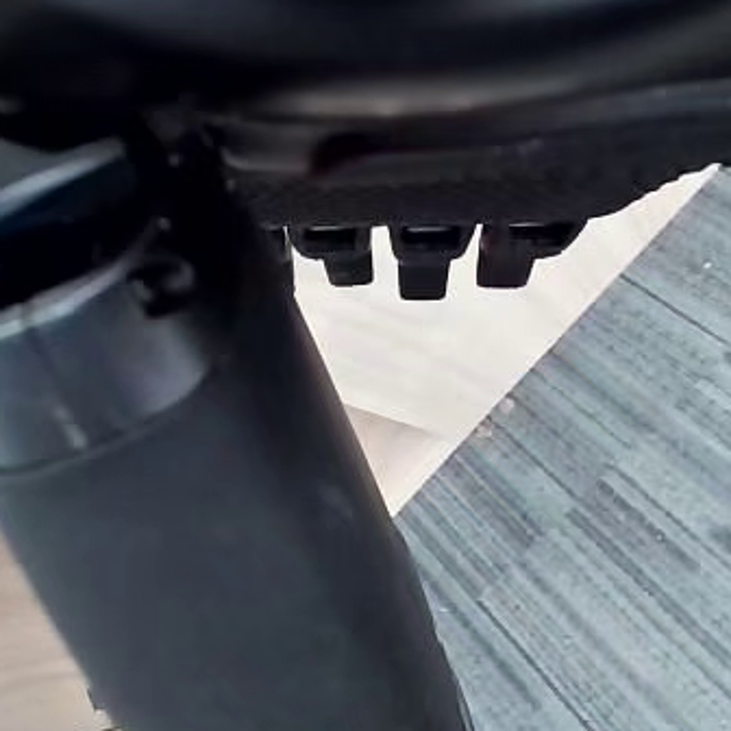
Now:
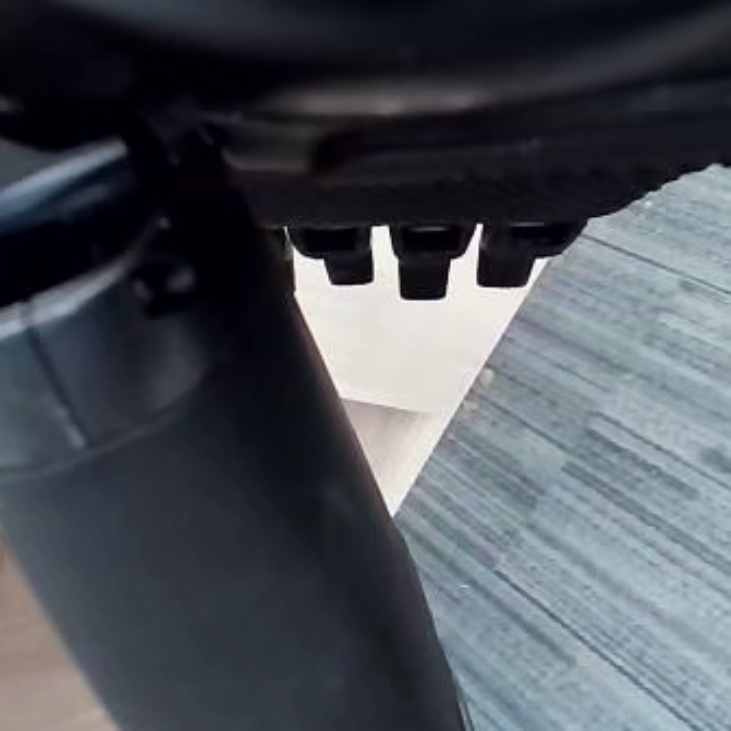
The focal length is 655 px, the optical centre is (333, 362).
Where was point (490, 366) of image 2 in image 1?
[512, 397]
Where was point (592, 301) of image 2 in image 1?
[631, 352]
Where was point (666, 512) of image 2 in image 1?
[664, 579]
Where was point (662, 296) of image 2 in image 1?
[703, 363]
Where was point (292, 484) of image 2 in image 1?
on the gripper
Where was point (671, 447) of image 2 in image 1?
[681, 516]
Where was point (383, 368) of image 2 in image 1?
[411, 385]
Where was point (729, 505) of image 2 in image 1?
[729, 586]
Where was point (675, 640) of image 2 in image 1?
[645, 707]
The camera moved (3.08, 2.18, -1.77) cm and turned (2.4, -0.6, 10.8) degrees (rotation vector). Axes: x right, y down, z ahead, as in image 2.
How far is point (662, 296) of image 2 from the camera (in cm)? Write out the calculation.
In image 1: (703, 363)
Lens distortion: small
With the camera's turn undone = (703, 363) rotated by (-2.4, 0.6, -10.8) degrees = (708, 320)
Disparity in x = 708 - 662 = 46 px
Pixels from centre = 708 - 333 = 375 px
Depth = (focal length × move right - pixels from centre × move ahead) / disparity = (655 × 3.08 - 375 × (-1.77)) / 46 = (2017.4 - (-663.75)) / 46 = 2681.15 / 46 = 58.3 cm
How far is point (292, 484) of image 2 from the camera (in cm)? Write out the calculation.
In image 1: it moves with the camera, so can't triangulate
Estimated depth ≈ 5.9 cm
